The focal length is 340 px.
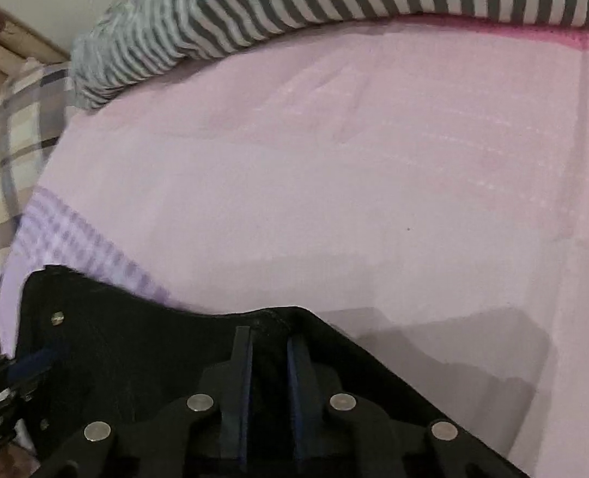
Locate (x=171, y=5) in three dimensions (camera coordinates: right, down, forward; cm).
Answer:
(-10.4, -21.0, 22.8)

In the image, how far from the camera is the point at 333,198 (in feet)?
0.559

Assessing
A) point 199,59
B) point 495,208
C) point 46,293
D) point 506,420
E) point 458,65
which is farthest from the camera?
point 199,59

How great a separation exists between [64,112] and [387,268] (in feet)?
2.208

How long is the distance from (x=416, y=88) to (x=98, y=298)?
241 mm

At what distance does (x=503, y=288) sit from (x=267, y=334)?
0.098 metres

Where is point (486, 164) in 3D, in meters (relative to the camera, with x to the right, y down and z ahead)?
(0.091, -0.035, 0.135)

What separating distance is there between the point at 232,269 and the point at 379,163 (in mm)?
99

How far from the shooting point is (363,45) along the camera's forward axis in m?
0.200

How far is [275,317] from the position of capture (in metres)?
0.135

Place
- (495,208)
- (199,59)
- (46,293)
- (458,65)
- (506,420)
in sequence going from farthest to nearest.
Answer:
(199,59), (46,293), (458,65), (495,208), (506,420)

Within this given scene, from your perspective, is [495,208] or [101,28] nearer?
[495,208]

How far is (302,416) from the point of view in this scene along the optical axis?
74 mm

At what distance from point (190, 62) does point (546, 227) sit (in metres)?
0.351

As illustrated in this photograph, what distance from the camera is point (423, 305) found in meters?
0.130

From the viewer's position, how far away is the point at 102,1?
18.52 inches

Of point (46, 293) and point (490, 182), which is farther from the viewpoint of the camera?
point (46, 293)

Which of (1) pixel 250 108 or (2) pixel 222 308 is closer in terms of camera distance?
(2) pixel 222 308

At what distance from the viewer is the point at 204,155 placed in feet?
0.784

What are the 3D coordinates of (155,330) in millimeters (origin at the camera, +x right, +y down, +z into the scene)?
(-77, 51, 169)

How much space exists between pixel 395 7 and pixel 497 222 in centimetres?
16.3

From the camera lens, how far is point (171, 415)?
71 millimetres

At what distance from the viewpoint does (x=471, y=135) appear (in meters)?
0.143
